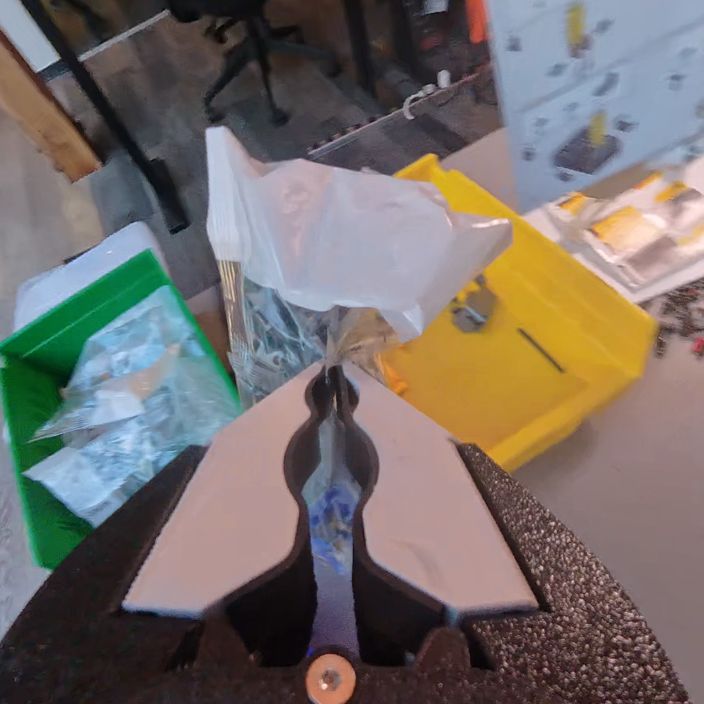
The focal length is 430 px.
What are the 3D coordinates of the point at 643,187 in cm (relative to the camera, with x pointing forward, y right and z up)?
(51.6, 32.2, 17.2)

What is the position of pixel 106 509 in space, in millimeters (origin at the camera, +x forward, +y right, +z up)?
(382, -233, -154)

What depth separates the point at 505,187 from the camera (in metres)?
0.583

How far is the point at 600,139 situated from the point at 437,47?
214.0 cm

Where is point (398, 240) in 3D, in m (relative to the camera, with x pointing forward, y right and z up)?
(0.119, 0.012, 0.027)

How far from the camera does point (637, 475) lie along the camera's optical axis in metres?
0.360

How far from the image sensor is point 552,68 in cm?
28.5

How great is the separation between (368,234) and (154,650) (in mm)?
102

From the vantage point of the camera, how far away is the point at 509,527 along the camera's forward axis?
0.074 m

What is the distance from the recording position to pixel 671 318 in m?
0.433

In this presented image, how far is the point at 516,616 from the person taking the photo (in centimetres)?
5.9

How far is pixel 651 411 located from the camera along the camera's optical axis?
387 mm

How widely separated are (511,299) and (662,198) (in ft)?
0.669

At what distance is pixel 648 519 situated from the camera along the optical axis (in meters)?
0.339

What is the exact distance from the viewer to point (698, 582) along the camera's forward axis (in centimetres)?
30.8
